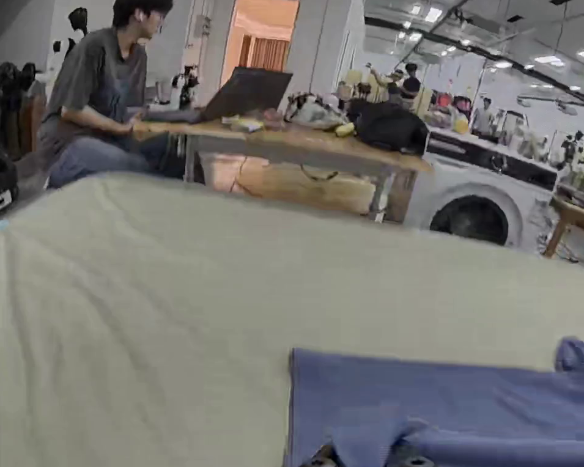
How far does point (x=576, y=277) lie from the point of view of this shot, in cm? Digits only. 84.9
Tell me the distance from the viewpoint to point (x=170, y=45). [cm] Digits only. 506.8
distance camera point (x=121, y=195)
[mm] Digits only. 879
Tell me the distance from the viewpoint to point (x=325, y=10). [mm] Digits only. 5198
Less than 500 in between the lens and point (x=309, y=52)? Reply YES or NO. YES
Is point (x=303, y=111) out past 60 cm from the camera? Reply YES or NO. YES
